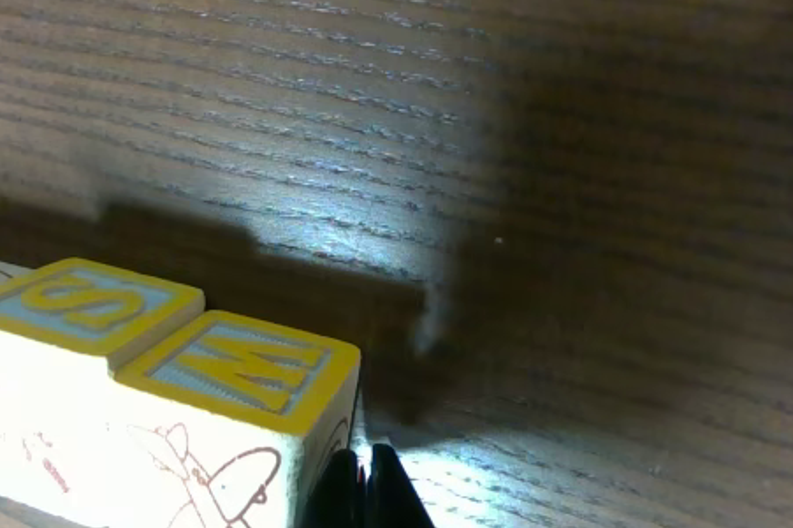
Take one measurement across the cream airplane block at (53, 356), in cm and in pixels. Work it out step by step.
True size ≈ 4.1 cm
Edge pixels: (4, 494), (88, 261)
Size in the image = √((88 - 4)² + (494 - 261)²) = 248 px
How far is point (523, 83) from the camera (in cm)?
7.9
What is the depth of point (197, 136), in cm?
9.5
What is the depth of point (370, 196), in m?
0.090
